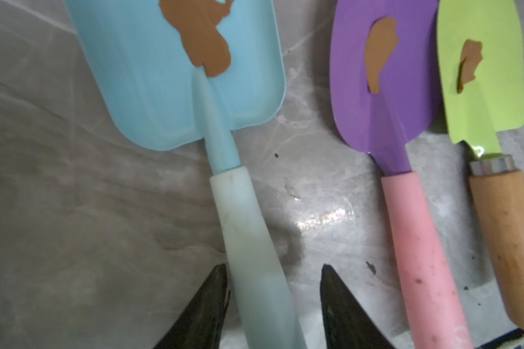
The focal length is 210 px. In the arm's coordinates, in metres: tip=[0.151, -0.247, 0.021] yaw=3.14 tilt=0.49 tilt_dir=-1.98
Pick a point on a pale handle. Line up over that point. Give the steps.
Pale handle: at (249, 235)
Spot straight below the gripper: (272, 279)
Gap right in the picture: about -0.011 m
Gap up in the picture: about 0.023 m
Picture right, in the arm's axes = (cos(yaw), sin(yaw)) = (cos(3.14), sin(3.14)) = (-1.000, 0.002)
Picture up, in the arm's axes = (-sin(yaw), cos(yaw)) = (-0.002, -1.000)
Move = gap right * picture right + gap up * picture up = -0.011 * (-1.000, 0.002) + 0.023 * (-0.002, -1.000) = (0.011, -0.023) m
Goal = tip + move = (0.151, -0.247) + (0.011, -0.023) = (0.162, -0.270) m
Length of the move = sqrt(0.011^2 + (-0.023)^2) = 0.025 m
Already lined up (within 0.02 m)? 0.025 >= 0.02, so no
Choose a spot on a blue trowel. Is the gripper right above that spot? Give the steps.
Blue trowel: at (182, 74)
Spot straight below the gripper: (272, 279)
Gap right in the picture: about -0.039 m
Gap up in the picture: about 0.087 m
Picture right, in the arm's axes = (cos(yaw), sin(yaw)) = (cos(3.14), sin(3.14)) = (-1.000, 0.002)
Picture up, in the arm's axes = (-sin(yaw), cos(yaw)) = (-0.002, -1.000)
Move = gap right * picture right + gap up * picture up = -0.039 * (-1.000, 0.002) + 0.087 * (-0.002, -1.000) = (0.039, -0.087) m
Goal = tip + move = (0.151, -0.247) + (0.039, -0.087) = (0.190, -0.334) m
Length of the move = sqrt(0.039^2 + (-0.087)^2) = 0.095 m
Lined up (within 0.02 m)? 0.095 >= 0.02, so no
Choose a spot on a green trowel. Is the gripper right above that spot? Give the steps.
Green trowel: at (482, 57)
Spot straight below the gripper: (272, 279)
Gap right in the picture: about 0.127 m
Gap up in the picture: about 0.107 m
Picture right, in the arm's axes = (cos(yaw), sin(yaw)) = (cos(3.14), sin(3.14)) = (-1.000, 0.002)
Picture up, in the arm's axes = (-sin(yaw), cos(yaw)) = (-0.002, -1.000)
Move = gap right * picture right + gap up * picture up = 0.127 * (-1.000, 0.002) + 0.107 * (-0.002, -1.000) = (-0.127, -0.107) m
Goal = tip + move = (0.151, -0.247) + (-0.127, -0.107) = (0.024, -0.354) m
Length of the move = sqrt((-0.127)^2 + (-0.107)^2) = 0.166 m
Lined up (within 0.02 m)? 0.166 >= 0.02, so no
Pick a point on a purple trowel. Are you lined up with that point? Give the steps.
Purple trowel: at (384, 74)
Spot straight below the gripper: (272, 279)
Gap right in the picture: about 0.063 m
Gap up in the picture: about 0.094 m
Picture right, in the arm's axes = (cos(yaw), sin(yaw)) = (cos(3.14), sin(3.14)) = (-1.000, 0.002)
Picture up, in the arm's axes = (-sin(yaw), cos(yaw)) = (-0.002, -1.000)
Move = gap right * picture right + gap up * picture up = 0.063 * (-1.000, 0.002) + 0.094 * (-0.002, -1.000) = (-0.063, -0.094) m
Goal = tip + move = (0.151, -0.247) + (-0.063, -0.094) = (0.088, -0.341) m
Length of the move = sqrt((-0.063)^2 + (-0.094)^2) = 0.113 m
Lined up (within 0.02 m)? 0.113 >= 0.02, so no
